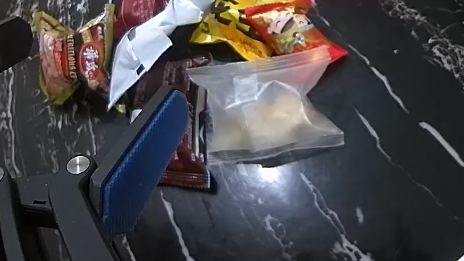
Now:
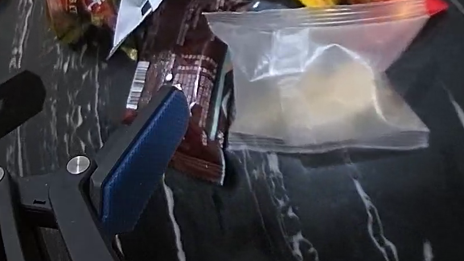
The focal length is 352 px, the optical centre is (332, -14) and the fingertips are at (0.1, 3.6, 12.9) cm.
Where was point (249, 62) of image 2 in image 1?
[221, 97]
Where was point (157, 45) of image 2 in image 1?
[146, 97]
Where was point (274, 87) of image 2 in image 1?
[240, 111]
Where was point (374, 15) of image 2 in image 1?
[297, 61]
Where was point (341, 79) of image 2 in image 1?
[281, 102]
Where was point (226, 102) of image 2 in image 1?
[202, 132]
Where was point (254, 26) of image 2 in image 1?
[220, 75]
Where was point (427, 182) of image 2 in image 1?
[349, 167]
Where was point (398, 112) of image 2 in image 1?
[322, 123]
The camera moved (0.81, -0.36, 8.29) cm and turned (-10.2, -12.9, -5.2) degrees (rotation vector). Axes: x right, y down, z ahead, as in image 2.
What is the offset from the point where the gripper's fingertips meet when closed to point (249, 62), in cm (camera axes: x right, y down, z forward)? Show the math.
Match in image 1: (221, 97)
Lens distortion: too large to triangulate
Estimated depth ≈ 13.5 cm
Right of the camera = (x − centre x) × depth / focal length = (249 − 332) × 13.5 / 352 = -3.2 cm
Down from the camera = (y − centre y) × depth / focal length = (62 − (-14)) × 13.5 / 352 = 2.9 cm
From the fingertips = (right, down, depth) − fingertips = (-3.2, 2.9, 13.5) − (0.1, 3.6, 12.9) = (-3.3, -0.7, 0.6) cm
Between the fingers? maybe
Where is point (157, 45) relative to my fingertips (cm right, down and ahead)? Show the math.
Match in image 1: (146, 97)
Lens distortion: too large to triangulate
Estimated depth ≈ 16.6 cm
Right of the camera ≈ -9.2 cm
Down from the camera ≈ 3.1 cm
From the fingertips = (right, down, depth) − fingertips = (-9.2, 3.1, 16.6) − (0.1, 3.6, 12.9) = (-9.3, -0.5, 3.7) cm
Between the fingers? no
